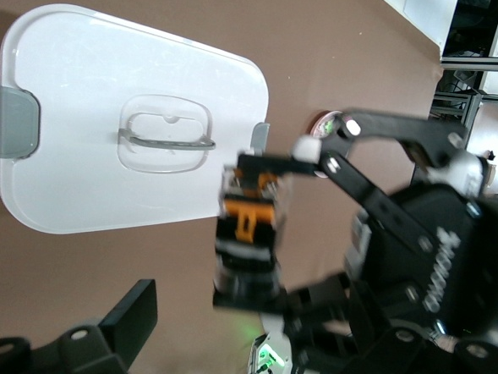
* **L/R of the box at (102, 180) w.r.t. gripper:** left
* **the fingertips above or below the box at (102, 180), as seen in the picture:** below
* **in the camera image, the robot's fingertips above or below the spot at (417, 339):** above
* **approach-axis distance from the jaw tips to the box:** 21 centimeters
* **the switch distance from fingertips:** 3 centimeters
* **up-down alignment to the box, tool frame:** up 4 centimeters
